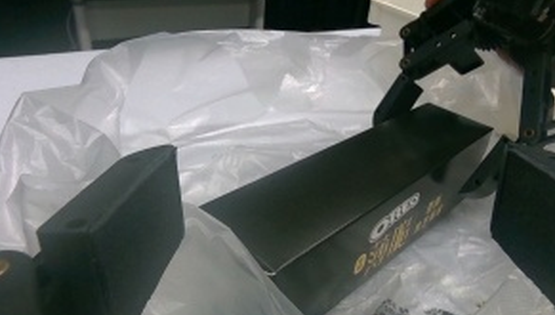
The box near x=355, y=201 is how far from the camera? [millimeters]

Around 179 mm

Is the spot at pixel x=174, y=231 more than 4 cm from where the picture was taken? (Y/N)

Y

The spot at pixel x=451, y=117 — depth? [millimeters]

Around 261 mm

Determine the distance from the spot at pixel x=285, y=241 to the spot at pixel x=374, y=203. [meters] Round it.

Around 0.05 m

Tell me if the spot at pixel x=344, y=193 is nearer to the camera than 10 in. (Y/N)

Y

